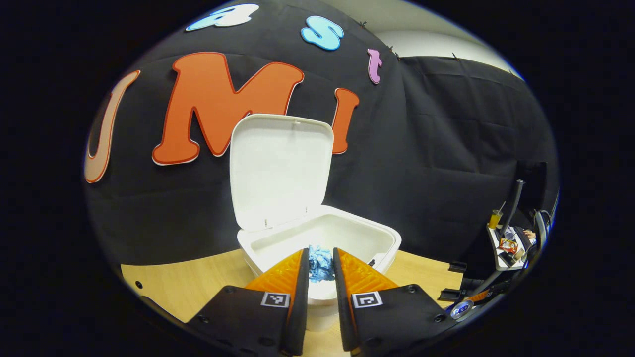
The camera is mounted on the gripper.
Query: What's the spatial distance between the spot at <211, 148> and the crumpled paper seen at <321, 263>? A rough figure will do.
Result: 34 cm
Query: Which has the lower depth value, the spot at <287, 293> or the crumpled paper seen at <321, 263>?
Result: The spot at <287, 293>
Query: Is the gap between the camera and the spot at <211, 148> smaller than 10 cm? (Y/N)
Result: N
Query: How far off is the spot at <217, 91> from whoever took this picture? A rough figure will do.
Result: 24 cm
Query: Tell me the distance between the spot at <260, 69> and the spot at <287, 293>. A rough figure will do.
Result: 47 cm
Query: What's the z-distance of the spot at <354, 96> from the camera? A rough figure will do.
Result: 57 cm
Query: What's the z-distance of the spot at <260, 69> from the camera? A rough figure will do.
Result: 28 cm
